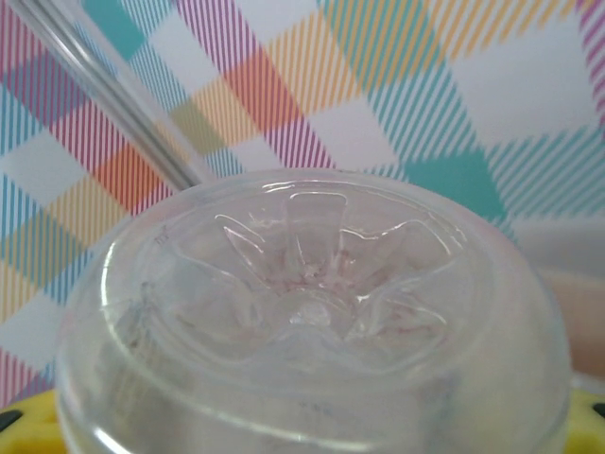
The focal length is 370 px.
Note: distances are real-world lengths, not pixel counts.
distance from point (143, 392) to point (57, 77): 66.6 centimeters
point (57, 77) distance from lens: 57.3 centimeters
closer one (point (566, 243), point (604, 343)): Point (604, 343)
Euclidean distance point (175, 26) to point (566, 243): 49.6 centimeters
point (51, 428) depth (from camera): 5.9 centimeters
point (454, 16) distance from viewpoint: 27.9 centimeters
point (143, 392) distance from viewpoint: 6.9 centimeters
